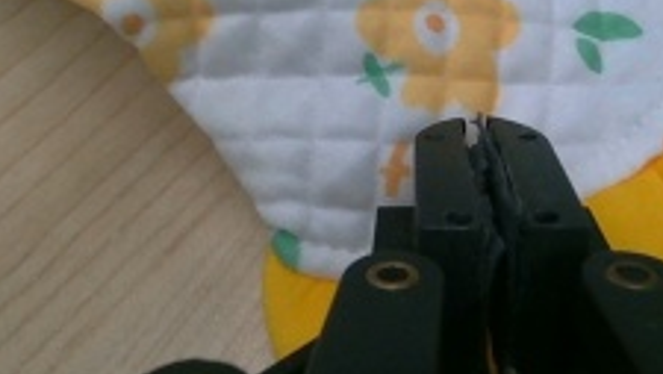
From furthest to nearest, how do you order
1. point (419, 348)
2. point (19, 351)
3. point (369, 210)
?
1. point (19, 351)
2. point (369, 210)
3. point (419, 348)

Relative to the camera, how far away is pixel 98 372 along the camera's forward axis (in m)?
0.116

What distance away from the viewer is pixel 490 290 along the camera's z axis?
0.079m

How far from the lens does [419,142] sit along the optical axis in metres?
0.091

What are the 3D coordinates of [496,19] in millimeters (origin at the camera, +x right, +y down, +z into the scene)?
(30, -31, 113)

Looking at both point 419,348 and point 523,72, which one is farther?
point 523,72

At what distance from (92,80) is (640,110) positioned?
0.108m

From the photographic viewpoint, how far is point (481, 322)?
7.7cm

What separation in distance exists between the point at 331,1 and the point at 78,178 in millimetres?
59

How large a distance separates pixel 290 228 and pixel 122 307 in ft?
0.106

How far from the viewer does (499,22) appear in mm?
113

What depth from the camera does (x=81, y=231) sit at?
0.408 ft

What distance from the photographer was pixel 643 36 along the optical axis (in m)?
0.116

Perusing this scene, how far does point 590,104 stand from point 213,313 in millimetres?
78

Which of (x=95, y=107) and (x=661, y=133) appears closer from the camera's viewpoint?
(x=661, y=133)

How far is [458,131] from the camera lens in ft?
0.304

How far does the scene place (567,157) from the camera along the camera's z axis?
0.110 m

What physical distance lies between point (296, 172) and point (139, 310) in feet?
0.120

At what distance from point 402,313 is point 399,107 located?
49 millimetres

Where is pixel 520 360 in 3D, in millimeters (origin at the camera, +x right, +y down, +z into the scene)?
(23, 21, 78)

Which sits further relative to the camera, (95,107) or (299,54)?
(95,107)

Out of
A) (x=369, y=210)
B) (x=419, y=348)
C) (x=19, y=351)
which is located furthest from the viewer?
(x=19, y=351)

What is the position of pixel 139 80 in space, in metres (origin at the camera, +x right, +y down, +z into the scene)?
(-0.038, -0.022, 0.134)
